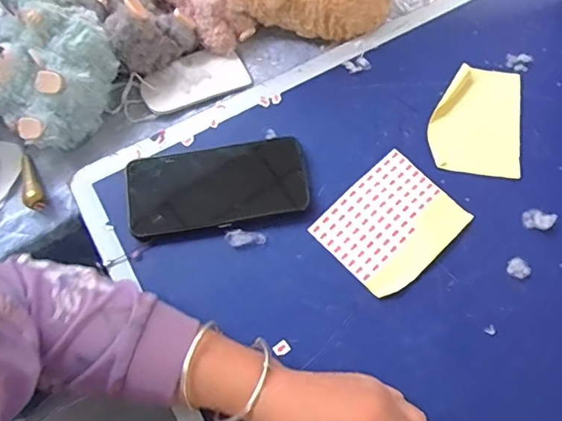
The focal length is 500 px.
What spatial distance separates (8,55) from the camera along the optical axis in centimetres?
49.7

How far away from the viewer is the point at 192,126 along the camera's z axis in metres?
0.50

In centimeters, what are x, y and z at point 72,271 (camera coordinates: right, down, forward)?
(-16.1, 4.7, 40.2)

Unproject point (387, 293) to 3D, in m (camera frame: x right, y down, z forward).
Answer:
(0.094, 0.073, 0.438)

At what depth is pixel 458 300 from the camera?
43.6 cm

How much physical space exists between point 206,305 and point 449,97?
31.5 cm

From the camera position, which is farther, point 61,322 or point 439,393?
point 439,393

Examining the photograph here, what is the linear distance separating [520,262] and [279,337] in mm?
228

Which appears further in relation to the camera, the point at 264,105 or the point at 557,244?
the point at 264,105

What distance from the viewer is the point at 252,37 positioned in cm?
56.7

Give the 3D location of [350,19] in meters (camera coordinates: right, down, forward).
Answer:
(0.074, -0.201, 0.524)

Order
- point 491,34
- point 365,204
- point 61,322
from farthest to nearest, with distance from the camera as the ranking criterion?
point 491,34, point 365,204, point 61,322

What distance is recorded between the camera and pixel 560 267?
0.44m

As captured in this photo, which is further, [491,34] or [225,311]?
[491,34]

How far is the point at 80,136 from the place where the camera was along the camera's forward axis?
514 millimetres

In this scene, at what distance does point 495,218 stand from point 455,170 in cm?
6.0

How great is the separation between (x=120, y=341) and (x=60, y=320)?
4.6 cm

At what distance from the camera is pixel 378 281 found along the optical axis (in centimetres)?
44.2

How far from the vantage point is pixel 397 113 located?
504 mm

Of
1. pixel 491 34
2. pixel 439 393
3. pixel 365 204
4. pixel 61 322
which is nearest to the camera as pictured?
pixel 61 322

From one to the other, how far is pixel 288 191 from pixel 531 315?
0.801 feet

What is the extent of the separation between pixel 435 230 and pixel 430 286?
0.176ft

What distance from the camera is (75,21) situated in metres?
0.49
